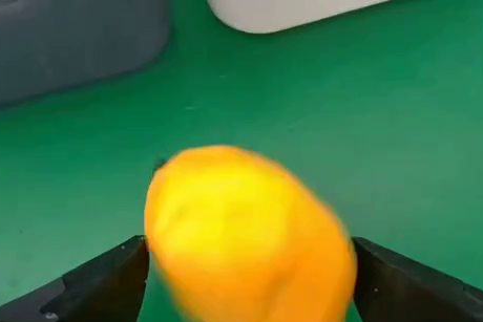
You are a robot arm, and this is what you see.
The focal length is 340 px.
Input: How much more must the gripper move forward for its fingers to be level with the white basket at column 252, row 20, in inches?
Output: It's 2.3 in.
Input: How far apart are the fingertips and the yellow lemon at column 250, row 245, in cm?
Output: That's about 2.5 cm.
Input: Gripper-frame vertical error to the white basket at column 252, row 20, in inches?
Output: Shift 2.9 in up.
